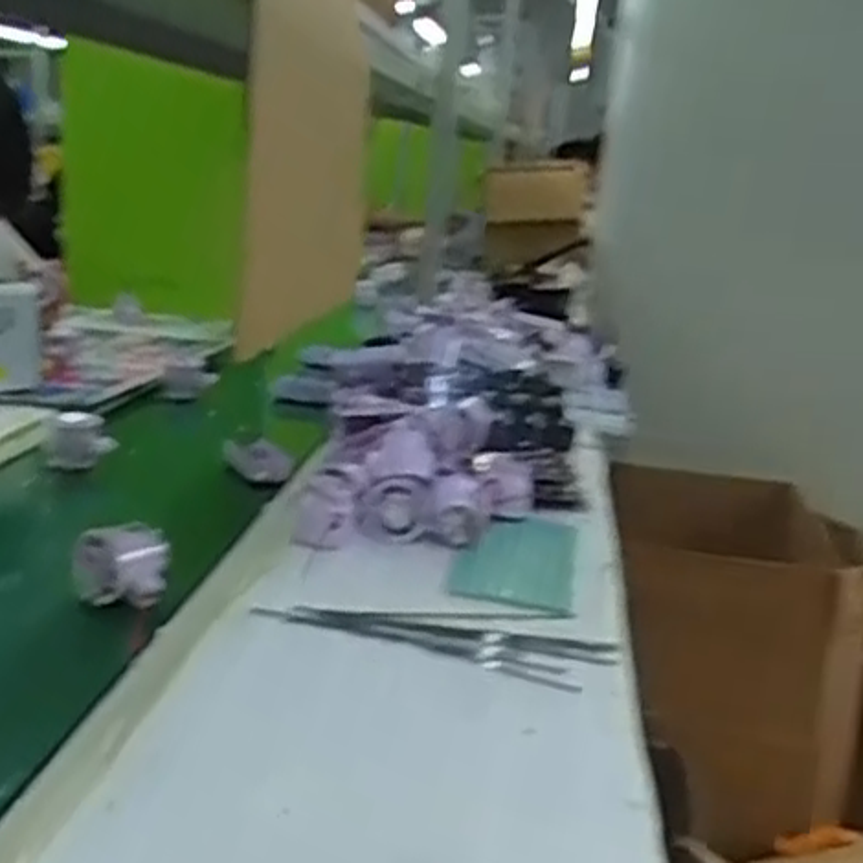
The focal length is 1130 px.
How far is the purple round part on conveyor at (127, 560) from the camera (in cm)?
89.3
